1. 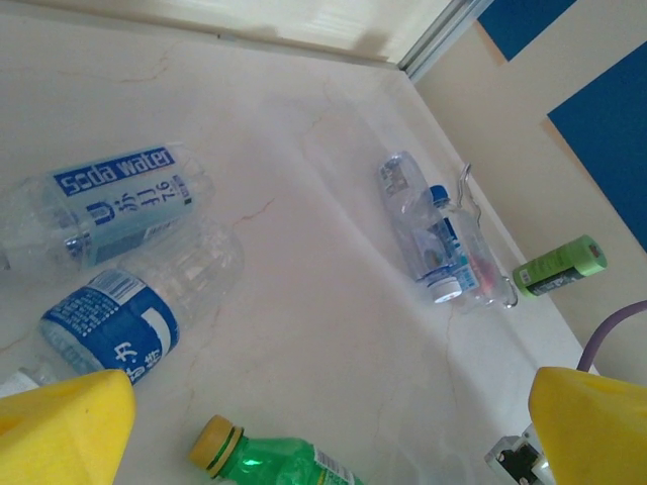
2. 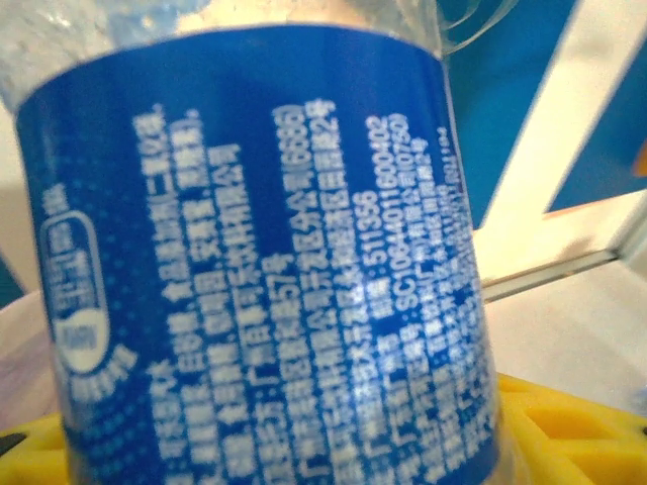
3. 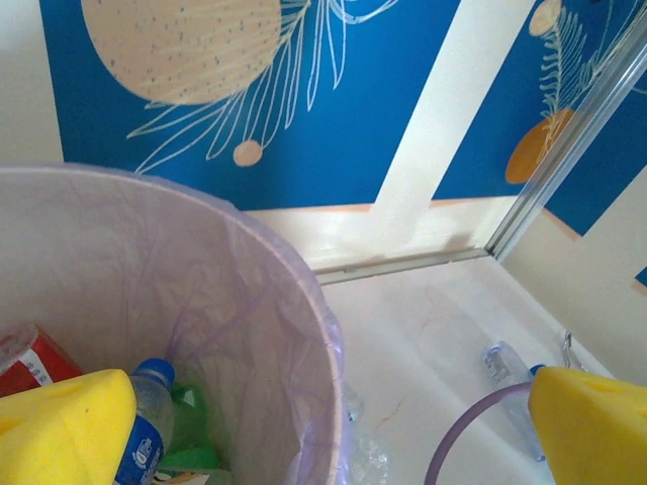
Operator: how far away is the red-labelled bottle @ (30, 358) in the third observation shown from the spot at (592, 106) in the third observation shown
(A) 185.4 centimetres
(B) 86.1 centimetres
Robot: B
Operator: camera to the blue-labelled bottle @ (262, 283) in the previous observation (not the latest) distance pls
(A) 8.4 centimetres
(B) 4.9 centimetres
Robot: B
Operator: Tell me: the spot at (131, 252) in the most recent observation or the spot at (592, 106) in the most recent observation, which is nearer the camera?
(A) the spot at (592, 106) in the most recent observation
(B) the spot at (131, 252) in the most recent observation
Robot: B
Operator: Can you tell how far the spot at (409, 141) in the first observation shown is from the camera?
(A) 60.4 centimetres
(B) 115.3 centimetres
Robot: A
